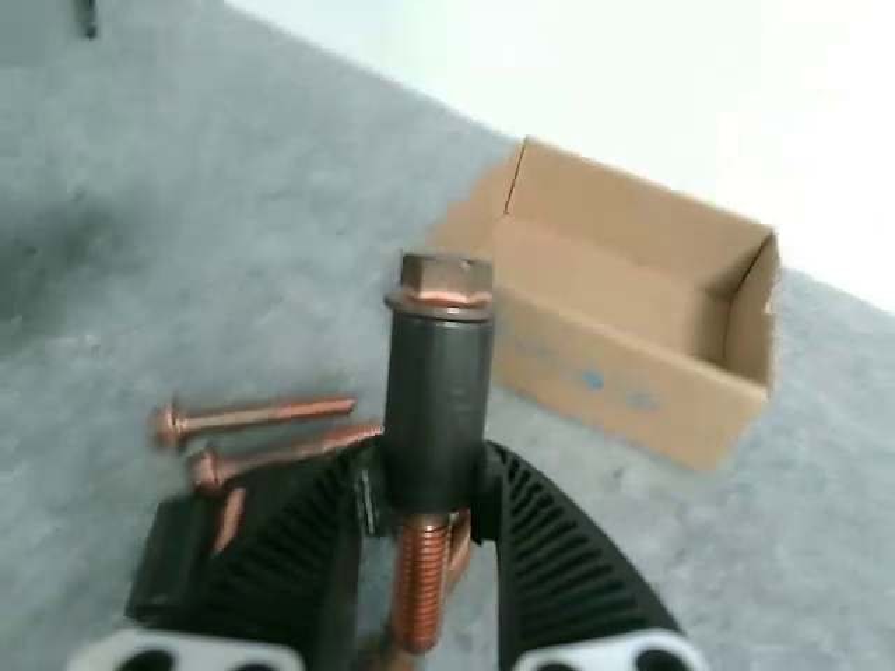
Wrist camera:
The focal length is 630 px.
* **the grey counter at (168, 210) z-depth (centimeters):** 33
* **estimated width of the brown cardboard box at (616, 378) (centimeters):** 15
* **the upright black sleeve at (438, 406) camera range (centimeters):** 10
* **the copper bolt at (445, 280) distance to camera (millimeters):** 102
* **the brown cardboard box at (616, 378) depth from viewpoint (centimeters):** 25
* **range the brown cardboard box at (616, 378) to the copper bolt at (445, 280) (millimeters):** 162
